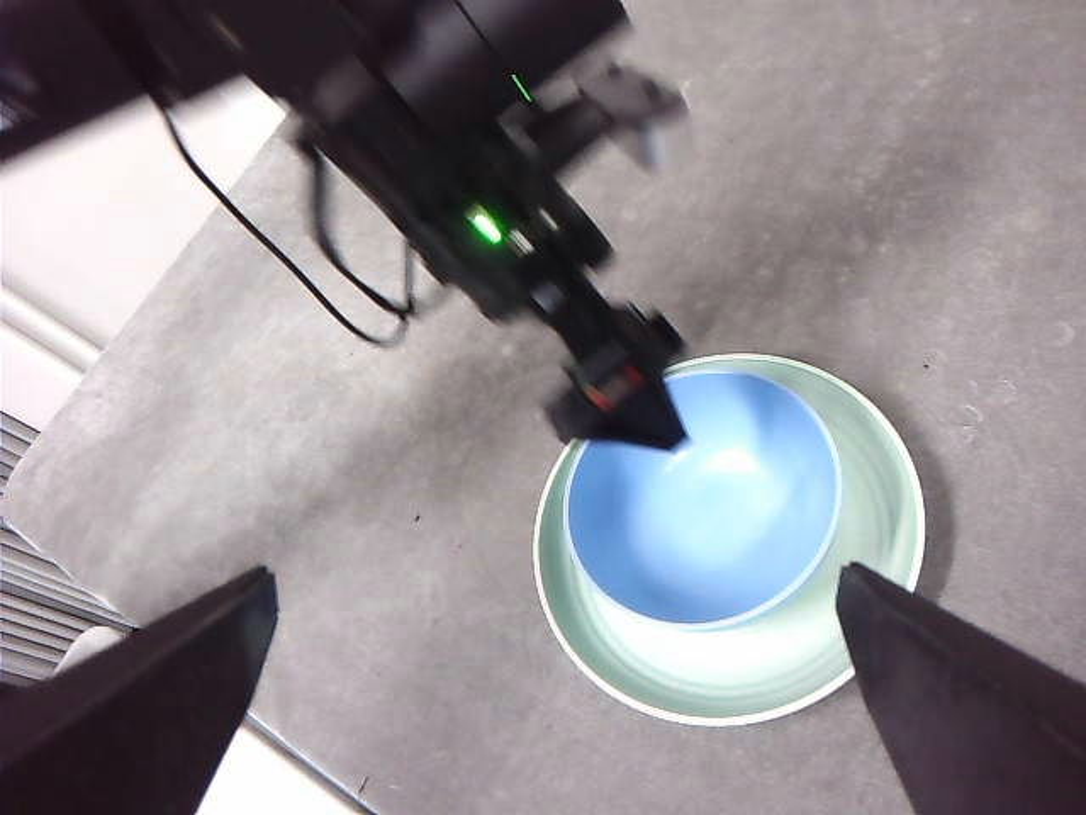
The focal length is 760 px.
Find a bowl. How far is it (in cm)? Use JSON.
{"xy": [703, 501], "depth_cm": 42.4}
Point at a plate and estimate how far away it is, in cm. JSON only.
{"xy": [747, 671], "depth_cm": 37.4}
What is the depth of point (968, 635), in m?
0.10
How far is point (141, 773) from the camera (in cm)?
9.0
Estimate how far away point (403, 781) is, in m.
0.42
